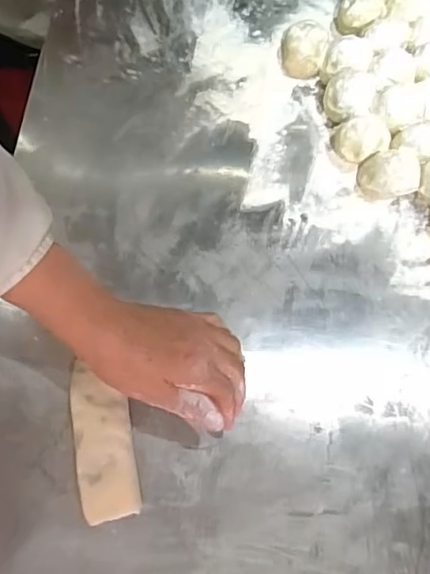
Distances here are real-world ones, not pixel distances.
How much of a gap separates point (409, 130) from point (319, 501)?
364 millimetres

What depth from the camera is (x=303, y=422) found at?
530 millimetres

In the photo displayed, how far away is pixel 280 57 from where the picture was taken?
62.9 centimetres

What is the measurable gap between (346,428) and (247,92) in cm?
36.9

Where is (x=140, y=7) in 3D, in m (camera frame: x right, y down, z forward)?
(-0.094, -0.350, 0.659)

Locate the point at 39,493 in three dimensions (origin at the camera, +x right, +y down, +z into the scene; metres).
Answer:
(-0.154, 0.177, 0.515)

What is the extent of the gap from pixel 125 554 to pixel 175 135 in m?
0.406

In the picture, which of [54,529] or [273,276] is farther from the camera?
[273,276]

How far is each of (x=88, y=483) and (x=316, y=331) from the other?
24.4 cm

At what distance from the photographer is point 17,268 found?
383mm

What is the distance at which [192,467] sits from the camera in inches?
20.47

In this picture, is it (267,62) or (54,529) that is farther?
(267,62)

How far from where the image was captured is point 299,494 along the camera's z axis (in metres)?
0.515

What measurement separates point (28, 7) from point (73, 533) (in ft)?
2.494

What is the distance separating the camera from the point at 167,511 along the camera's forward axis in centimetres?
51.1

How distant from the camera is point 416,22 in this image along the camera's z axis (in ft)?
1.966

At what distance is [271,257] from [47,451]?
0.911 feet

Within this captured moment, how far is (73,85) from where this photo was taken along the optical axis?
2.067 feet

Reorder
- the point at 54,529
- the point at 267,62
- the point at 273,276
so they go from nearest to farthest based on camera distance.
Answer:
the point at 54,529 < the point at 273,276 < the point at 267,62

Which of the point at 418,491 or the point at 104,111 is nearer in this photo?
the point at 418,491

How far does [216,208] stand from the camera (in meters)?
0.581

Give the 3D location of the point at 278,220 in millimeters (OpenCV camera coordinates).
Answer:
(65, -72, 580)

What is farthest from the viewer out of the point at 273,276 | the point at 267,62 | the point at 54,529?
the point at 267,62
